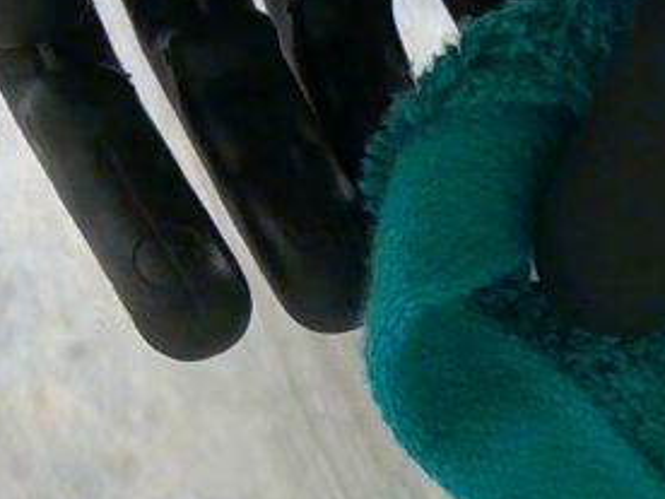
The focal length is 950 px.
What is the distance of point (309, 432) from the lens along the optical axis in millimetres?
670

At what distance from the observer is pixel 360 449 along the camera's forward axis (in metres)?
0.673

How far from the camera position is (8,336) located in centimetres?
65.4

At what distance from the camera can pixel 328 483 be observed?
0.661 m

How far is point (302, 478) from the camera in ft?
2.163

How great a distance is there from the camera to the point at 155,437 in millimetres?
650
